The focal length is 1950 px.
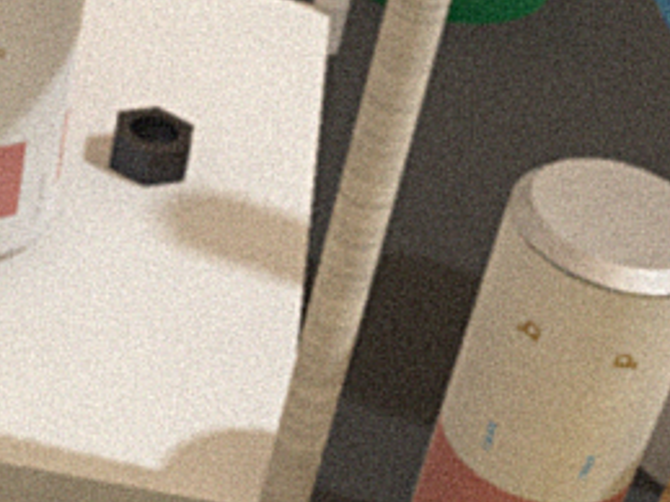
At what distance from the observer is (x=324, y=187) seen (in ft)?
2.274

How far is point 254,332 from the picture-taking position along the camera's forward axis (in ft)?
1.940

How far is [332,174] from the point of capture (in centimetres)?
70.1

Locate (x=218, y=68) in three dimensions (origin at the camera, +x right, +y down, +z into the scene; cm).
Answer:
(-4.2, -6.6, 71.0)

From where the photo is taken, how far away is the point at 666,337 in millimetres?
462

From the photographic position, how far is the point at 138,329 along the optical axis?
580 millimetres

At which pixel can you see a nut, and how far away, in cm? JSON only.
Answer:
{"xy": [151, 146], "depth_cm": 63.5}

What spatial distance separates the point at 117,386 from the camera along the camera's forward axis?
0.558 m

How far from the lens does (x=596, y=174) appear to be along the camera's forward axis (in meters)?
0.480

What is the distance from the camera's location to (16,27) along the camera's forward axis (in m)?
0.539
